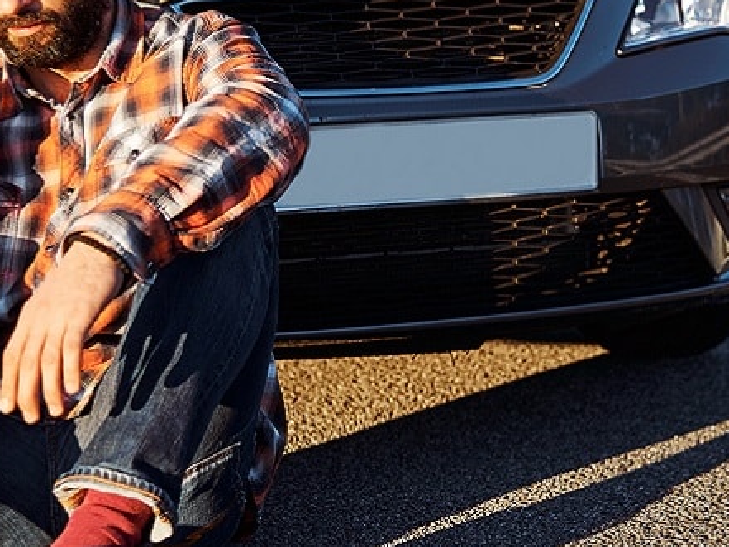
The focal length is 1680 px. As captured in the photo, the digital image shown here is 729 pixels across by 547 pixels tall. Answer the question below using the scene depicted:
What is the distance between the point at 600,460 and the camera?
3168 millimetres

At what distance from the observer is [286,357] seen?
3.19m

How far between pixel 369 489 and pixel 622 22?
3.46ft

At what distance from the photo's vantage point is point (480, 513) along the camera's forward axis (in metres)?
2.86

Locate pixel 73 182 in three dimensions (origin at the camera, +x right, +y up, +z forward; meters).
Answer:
(-0.42, 0.13, 2.44)

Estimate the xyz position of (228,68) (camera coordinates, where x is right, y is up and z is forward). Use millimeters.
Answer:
(-185, 281, 2315)

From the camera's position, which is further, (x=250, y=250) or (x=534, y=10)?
(x=534, y=10)

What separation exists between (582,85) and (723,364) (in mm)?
1010

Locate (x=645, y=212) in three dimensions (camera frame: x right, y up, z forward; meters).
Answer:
(0.55, 0.12, 3.27)

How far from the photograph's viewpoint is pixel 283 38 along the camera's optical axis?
3110 millimetres

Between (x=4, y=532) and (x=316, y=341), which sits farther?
(x=316, y=341)

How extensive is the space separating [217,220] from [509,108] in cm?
108

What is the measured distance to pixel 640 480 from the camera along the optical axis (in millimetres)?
3037

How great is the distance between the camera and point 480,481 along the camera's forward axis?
3.04 m

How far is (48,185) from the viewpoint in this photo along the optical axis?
245 cm

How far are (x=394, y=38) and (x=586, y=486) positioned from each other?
0.90 m

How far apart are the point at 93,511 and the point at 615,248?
1.42 m

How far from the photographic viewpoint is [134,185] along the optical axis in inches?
84.2

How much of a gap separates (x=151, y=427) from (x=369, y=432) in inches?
49.6

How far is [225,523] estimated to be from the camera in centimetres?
243
